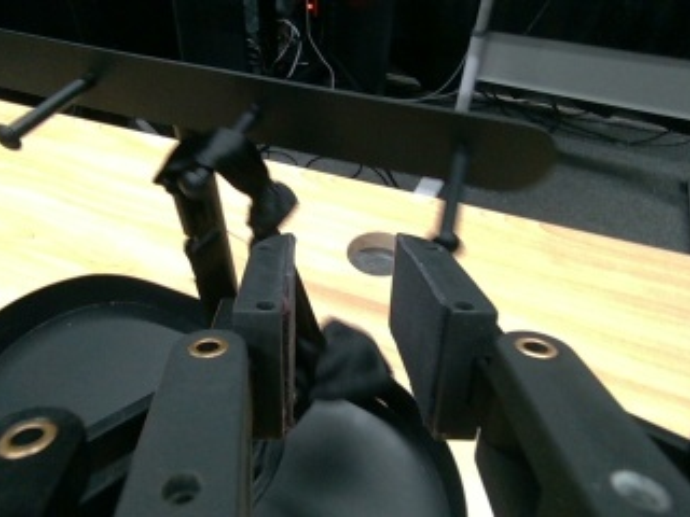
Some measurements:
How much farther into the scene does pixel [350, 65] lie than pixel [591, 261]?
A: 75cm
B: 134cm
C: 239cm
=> B: 134cm
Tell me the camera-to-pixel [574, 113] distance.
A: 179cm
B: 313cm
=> A: 179cm
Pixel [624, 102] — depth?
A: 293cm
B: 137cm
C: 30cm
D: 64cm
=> B: 137cm
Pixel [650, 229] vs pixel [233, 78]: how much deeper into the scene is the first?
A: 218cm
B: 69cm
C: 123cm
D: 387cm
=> C: 123cm
